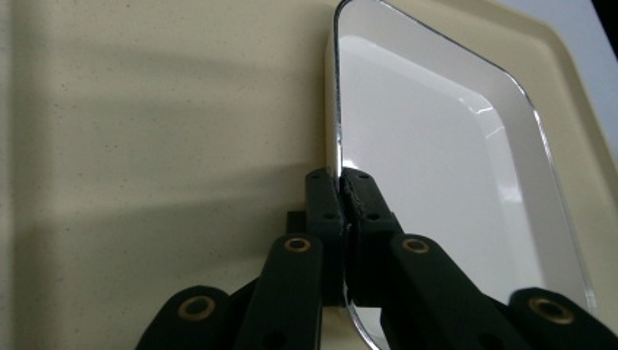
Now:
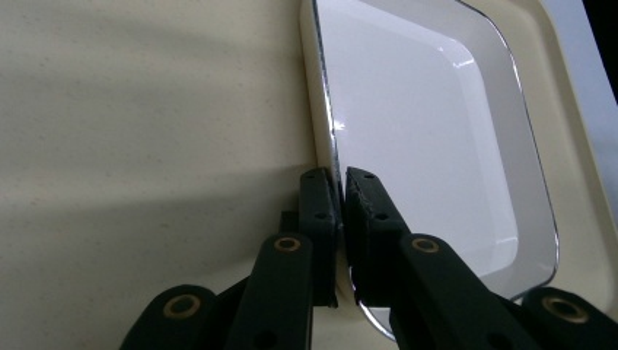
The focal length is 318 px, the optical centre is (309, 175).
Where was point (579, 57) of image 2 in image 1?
[597, 71]
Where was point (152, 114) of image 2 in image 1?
[207, 208]
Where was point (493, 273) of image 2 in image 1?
hidden
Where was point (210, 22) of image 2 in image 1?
[249, 111]
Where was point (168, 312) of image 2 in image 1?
on the gripper
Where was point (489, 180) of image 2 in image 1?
[515, 217]
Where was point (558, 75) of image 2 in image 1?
[578, 97]
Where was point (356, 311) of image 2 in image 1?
out of view
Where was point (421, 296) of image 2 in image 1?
on the gripper
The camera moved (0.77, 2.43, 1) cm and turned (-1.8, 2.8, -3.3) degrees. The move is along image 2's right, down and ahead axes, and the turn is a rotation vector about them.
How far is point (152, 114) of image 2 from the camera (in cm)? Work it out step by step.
Match in image 1: (207, 208)
Lens distortion: small
Corrected for the turn = (207, 208) rotated by (1.8, -2.8, 3.3) degrees = (188, 192)
Shift in y = 192 - 114 = 78 px
Pixels from centre = 192 - 175 = 17 px
Depth = (focal length * move down - pixels from centre * move ahead) / shift = (318 * 2.43 - 17 * 1) / 78 = (772.74 - 17) / 78 = 755.74 / 78 = 9.7 cm
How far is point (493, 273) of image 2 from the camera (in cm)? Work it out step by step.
Match in image 1: hidden, so can't triangulate
Depth: about 17.7 cm
